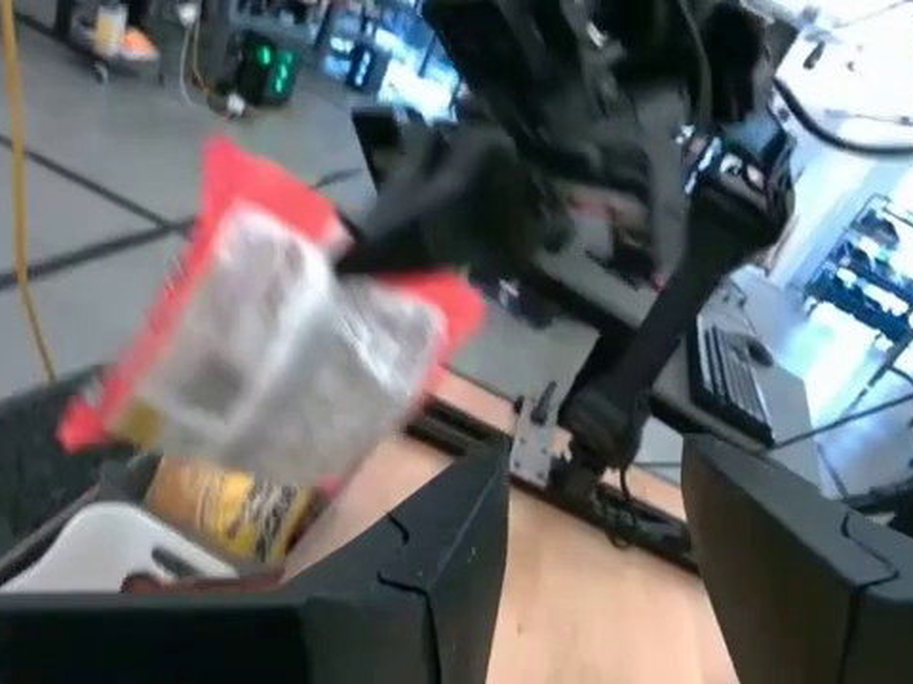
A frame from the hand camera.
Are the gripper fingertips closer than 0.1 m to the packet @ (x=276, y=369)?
No.

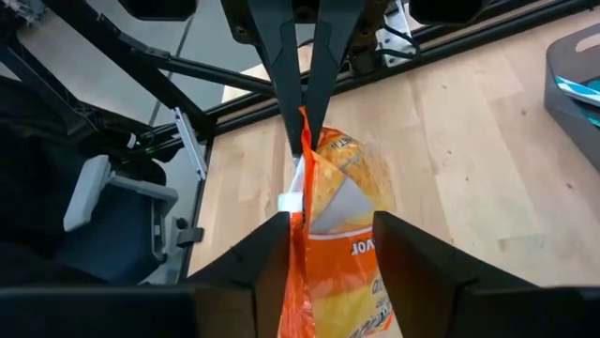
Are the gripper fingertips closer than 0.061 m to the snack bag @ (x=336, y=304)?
Yes.

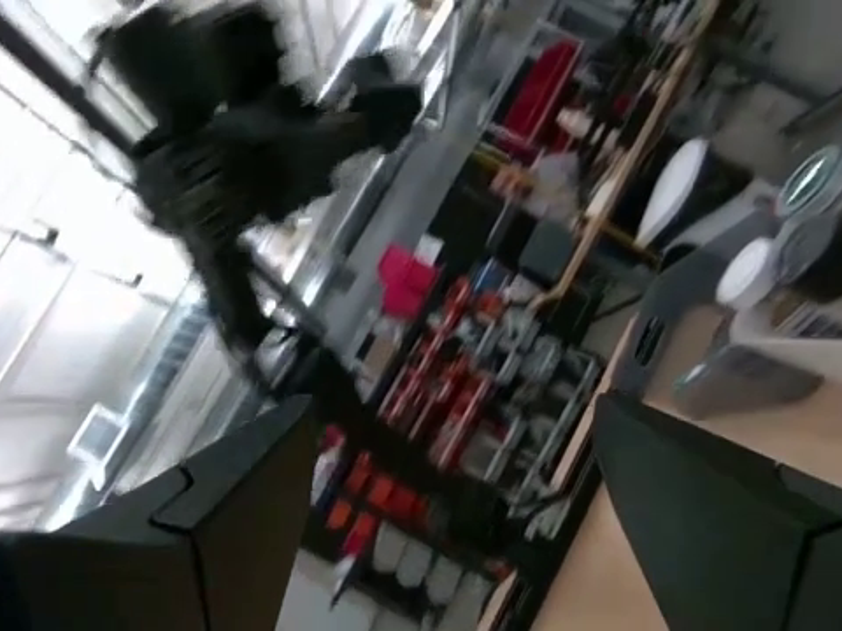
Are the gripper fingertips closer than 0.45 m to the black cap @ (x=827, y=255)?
Yes.

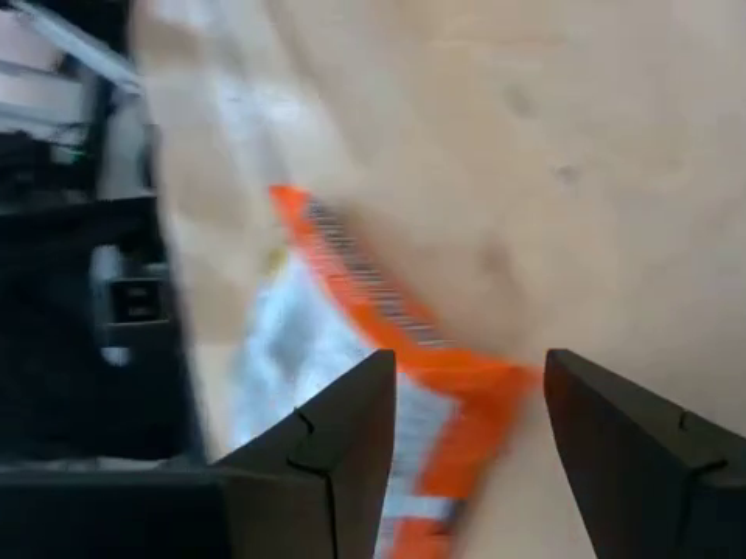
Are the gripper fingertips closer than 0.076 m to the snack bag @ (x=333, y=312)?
Yes.

